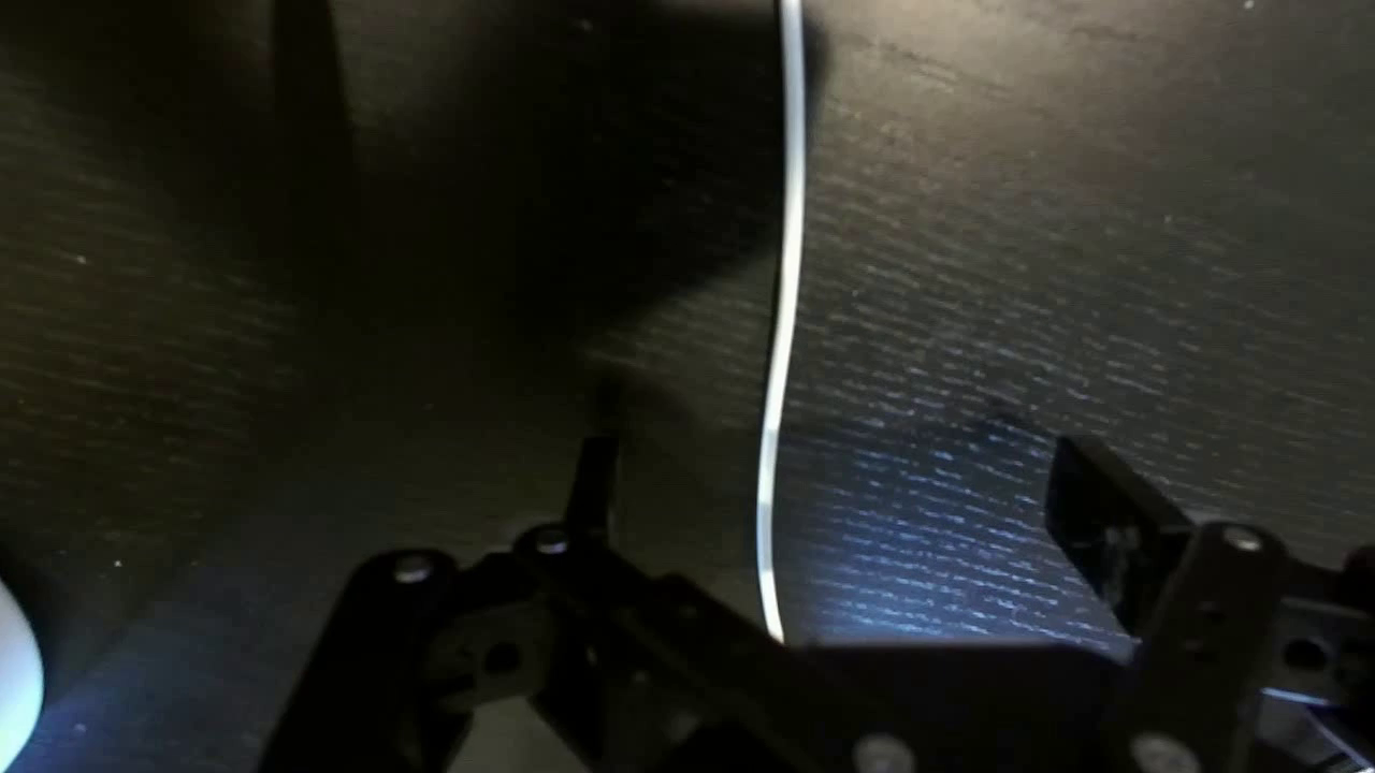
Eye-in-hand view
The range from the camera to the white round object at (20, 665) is seventeen centimetres.
